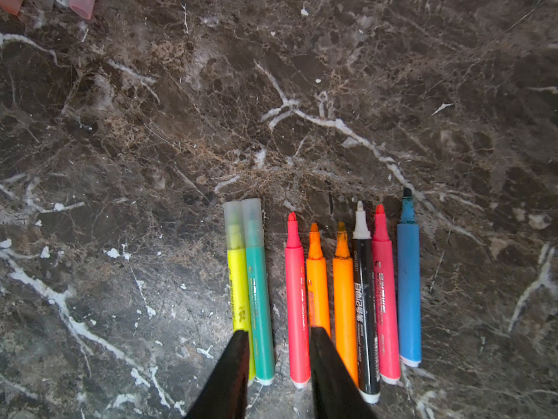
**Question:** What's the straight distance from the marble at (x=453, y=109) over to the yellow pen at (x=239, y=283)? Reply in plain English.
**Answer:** It's about 21.4 cm.

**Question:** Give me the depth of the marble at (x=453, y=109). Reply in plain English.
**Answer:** About 18.8 cm from the camera.

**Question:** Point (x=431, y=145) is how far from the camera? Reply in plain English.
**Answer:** Close to 18.8 cm.

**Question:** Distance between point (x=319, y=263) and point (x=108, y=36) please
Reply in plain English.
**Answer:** About 26.1 cm apart.

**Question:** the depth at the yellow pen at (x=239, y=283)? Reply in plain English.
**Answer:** The camera is 18.0 cm from the yellow pen at (x=239, y=283).

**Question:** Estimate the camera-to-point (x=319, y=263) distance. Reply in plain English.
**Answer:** It's roughly 17.9 cm from the lens.

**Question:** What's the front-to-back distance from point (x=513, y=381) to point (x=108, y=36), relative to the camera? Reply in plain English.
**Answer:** Looks like 2.9 cm.

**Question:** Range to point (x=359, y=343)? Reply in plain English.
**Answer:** I'd estimate 17.7 cm.

